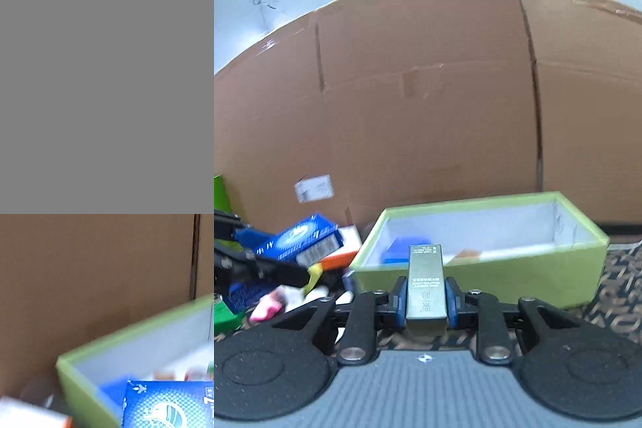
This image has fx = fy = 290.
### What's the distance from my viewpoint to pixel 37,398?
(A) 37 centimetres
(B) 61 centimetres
A

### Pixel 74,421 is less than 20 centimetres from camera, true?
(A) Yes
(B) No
B

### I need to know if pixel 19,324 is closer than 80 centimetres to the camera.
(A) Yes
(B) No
A

